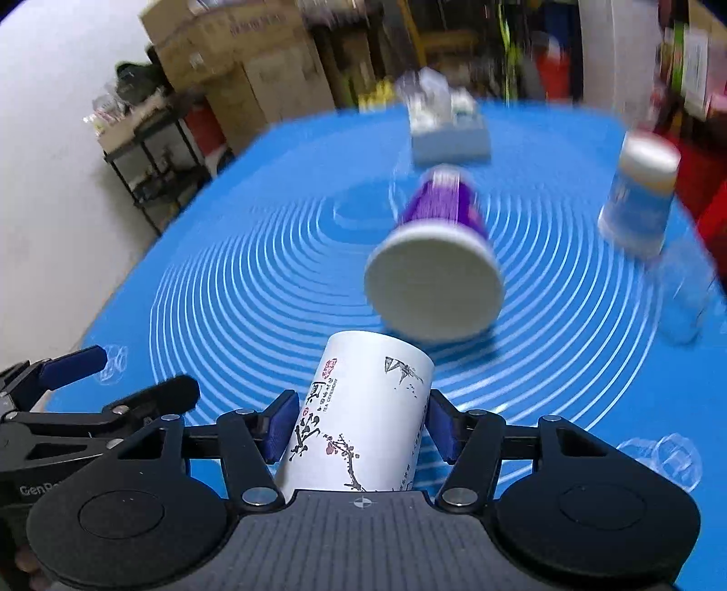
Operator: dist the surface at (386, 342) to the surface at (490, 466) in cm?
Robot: roughly 6.3cm
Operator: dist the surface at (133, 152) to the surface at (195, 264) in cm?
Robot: roughly 113.2cm
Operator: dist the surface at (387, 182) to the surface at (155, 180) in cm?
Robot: roughly 110.6cm
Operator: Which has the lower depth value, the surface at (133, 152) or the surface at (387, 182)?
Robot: That's the surface at (387, 182).
